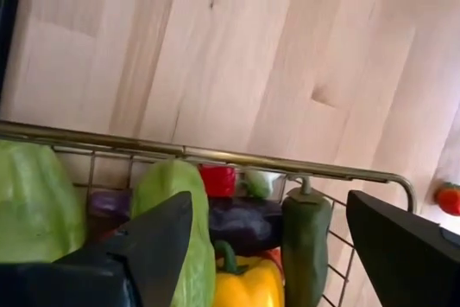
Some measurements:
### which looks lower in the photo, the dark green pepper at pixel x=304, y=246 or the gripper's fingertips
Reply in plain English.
The dark green pepper at pixel x=304, y=246 is lower in the photo.

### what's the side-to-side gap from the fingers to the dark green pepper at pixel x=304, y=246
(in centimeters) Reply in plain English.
Lining my fingers up with the dark green pepper at pixel x=304, y=246 takes a sideways move of 3.3 centimeters right.

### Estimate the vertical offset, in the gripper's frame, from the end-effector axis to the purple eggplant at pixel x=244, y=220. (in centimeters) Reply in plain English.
For the arm to point straight at the purple eggplant at pixel x=244, y=220, its up/down shift in the gripper's frame is 7.4 centimeters down.

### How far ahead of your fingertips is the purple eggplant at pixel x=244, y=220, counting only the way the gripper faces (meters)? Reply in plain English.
The remaining forward travel before the fingers are even with the purple eggplant at pixel x=244, y=220 is 0.100 meters.

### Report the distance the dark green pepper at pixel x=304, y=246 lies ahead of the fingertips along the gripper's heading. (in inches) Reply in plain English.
The gripper's remaining advance to be level with the dark green pepper at pixel x=304, y=246 is 2.7 inches.

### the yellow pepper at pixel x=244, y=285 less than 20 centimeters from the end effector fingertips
yep

